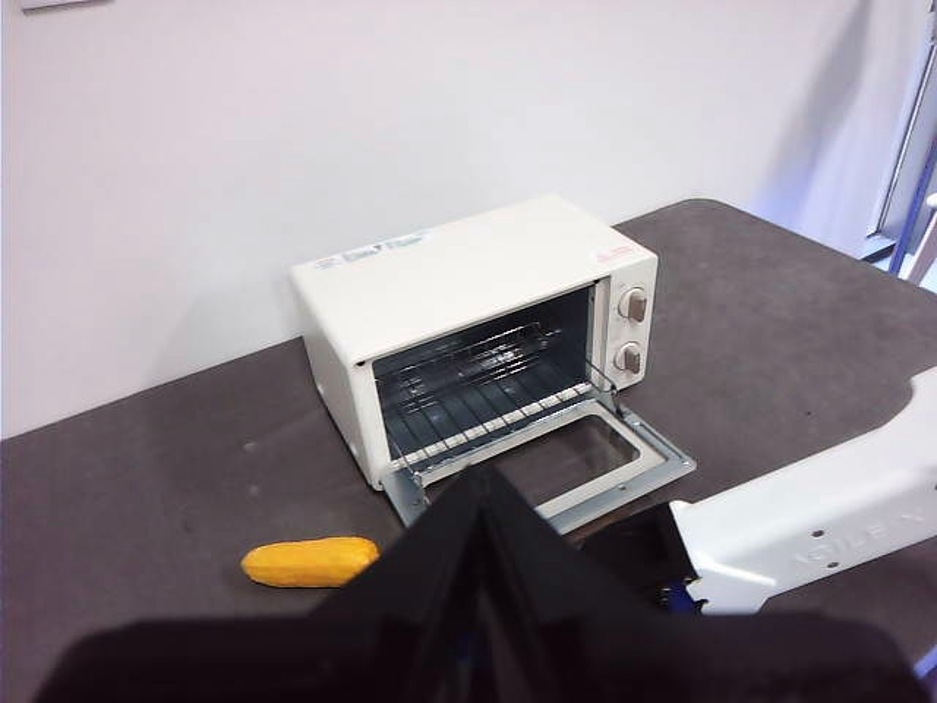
**Question:** The white arm link at x=820, y=529 left of the gripper?
**Answer:** No

**Question:** Quick check: fingertips to the white arm link at x=820, y=529, along the approach axis, how far? In cm, please.
**Answer:** 23.2cm

**Question:** What vertical offset, in the gripper frame, lies between the white arm link at x=820, y=529 and the gripper's approach axis? In cm, please.
**Answer:** Down by 16.8cm

